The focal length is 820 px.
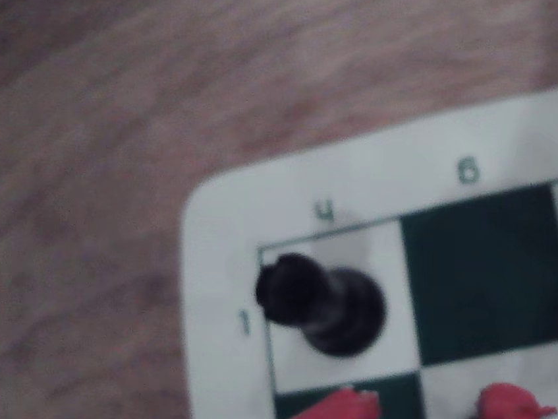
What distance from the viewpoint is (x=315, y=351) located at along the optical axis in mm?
195

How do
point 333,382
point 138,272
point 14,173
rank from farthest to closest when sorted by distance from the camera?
point 14,173 → point 138,272 → point 333,382

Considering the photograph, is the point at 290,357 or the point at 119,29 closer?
the point at 290,357

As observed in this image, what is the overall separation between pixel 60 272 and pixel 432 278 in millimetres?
116

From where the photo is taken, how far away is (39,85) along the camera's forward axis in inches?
10.65

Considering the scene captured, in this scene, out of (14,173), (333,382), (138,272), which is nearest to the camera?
(333,382)

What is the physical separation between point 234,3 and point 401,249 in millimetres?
98

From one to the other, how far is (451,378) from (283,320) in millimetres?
43

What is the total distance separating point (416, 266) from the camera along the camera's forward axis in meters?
0.190

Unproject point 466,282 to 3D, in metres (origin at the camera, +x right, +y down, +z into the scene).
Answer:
(0.043, 0.017, 0.184)

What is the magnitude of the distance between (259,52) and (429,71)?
0.052m

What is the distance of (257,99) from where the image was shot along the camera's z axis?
0.226m

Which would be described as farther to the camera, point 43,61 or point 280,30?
point 43,61

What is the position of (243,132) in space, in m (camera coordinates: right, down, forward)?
(-0.010, -0.021, 0.224)

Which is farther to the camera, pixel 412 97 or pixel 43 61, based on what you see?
pixel 43 61

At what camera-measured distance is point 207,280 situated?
214 millimetres

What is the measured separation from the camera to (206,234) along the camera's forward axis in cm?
21.9

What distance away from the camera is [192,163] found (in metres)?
0.229

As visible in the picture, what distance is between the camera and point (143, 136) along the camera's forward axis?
0.240 meters

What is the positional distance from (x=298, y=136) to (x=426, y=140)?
0.036 m

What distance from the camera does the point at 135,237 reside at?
0.754 feet

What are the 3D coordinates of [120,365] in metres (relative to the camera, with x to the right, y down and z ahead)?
(-0.045, 0.043, 0.219)
